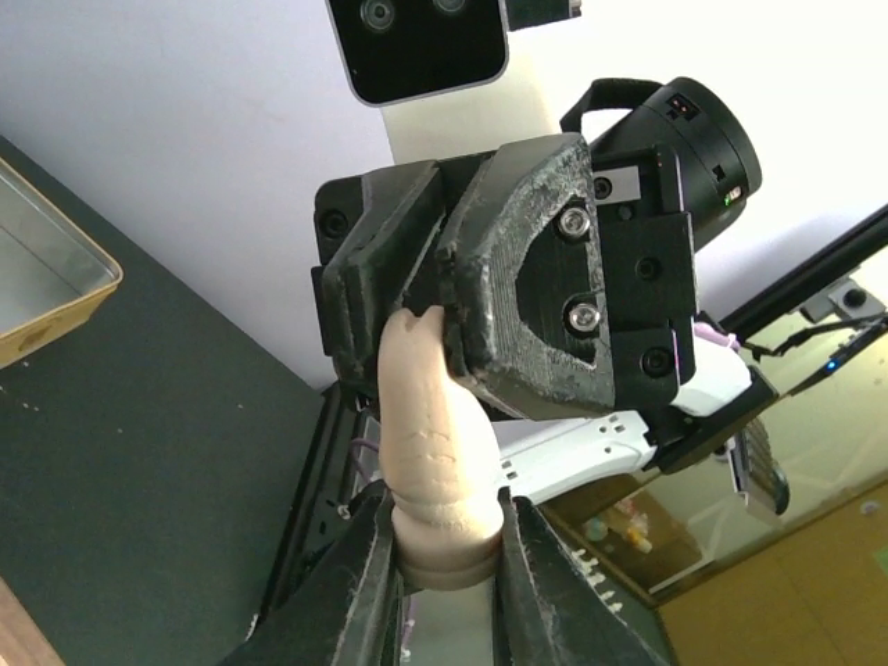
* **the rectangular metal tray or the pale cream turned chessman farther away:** the rectangular metal tray
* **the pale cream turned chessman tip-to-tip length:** 3.8 cm
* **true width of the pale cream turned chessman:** 1.6 cm
